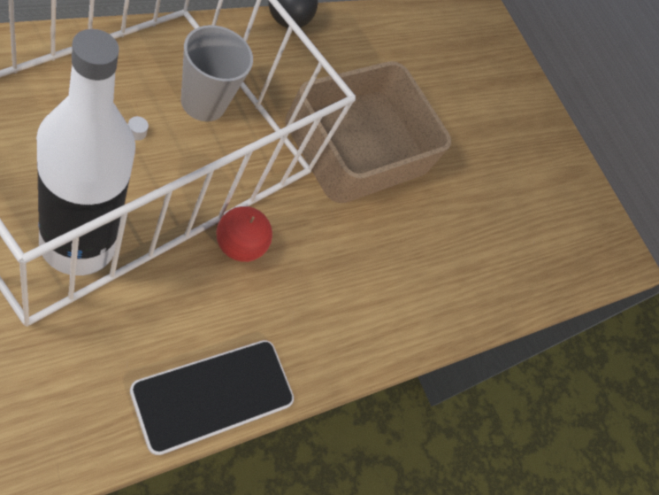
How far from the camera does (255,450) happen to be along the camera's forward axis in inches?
55.65

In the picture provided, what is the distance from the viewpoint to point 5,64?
77.4 cm

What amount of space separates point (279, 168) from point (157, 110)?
0.16 metres

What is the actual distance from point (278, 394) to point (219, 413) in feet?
0.21

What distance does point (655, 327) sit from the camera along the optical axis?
1.96 metres

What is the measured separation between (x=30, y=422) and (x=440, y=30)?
793 millimetres

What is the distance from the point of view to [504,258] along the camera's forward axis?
2.975ft

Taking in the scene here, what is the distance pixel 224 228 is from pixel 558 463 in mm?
1254

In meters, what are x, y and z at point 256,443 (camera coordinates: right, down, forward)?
(-0.152, 0.404, 1.421)

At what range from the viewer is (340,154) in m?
0.88

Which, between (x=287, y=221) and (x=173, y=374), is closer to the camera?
(x=173, y=374)

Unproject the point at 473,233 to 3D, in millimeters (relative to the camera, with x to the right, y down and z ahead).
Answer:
(189, -19, 907)

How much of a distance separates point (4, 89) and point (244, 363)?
0.40 meters

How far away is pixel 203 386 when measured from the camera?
685mm

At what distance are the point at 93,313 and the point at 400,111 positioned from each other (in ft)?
1.60

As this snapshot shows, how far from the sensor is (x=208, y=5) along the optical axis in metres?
1.11

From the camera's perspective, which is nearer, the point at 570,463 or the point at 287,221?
the point at 287,221

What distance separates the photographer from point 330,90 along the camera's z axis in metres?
0.88

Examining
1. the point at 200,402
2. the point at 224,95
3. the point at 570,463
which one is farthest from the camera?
the point at 570,463

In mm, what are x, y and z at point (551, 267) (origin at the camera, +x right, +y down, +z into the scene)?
(298, 27, 928)

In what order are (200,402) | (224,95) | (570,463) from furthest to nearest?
(570,463) > (224,95) > (200,402)

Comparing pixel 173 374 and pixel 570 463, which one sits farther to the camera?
pixel 570 463

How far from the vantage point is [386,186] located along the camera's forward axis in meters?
0.88
